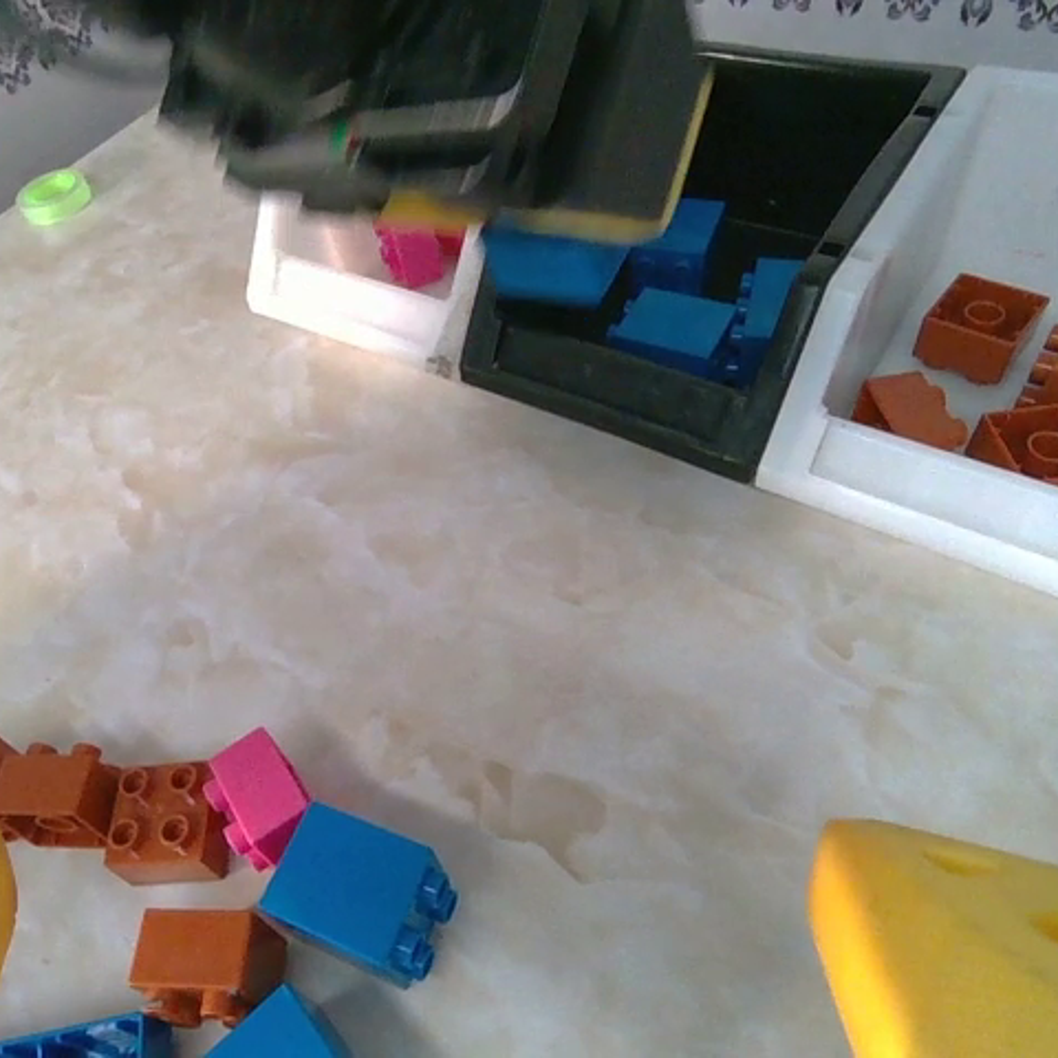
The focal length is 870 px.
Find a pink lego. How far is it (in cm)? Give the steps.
Pixel: (254, 787)
Edges: (226, 750), (285, 845)
Size in the image = √((285 - 226)² + (845 - 750)²) = 112 px
Real size ≈ 3.3 cm
Distance = focal length · real size / size in the image = 870 · 3.3 / 112 = 25.6 cm
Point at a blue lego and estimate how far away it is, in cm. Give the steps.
Pixel: (355, 891)
Edges: (285, 854), (434, 927)
Size in the image = √((434 - 285)² + (927 - 854)²) = 166 px
Real size ≈ 4.5 cm
Distance = focal length · real size / size in the image = 870 · 4.5 / 166 = 23.6 cm
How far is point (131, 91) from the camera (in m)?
0.687
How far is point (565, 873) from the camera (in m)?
0.250
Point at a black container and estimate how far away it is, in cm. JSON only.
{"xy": [807, 142], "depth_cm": 36.6}
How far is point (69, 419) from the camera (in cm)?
42.4
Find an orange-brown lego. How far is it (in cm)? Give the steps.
Pixel: (203, 964)
Edges: (131, 968), (283, 968)
Size in the image = 283 - 131 = 152 px
Real size ≈ 4.2 cm
Distance = focal length · real size / size in the image = 870 · 4.2 / 152 = 24.0 cm
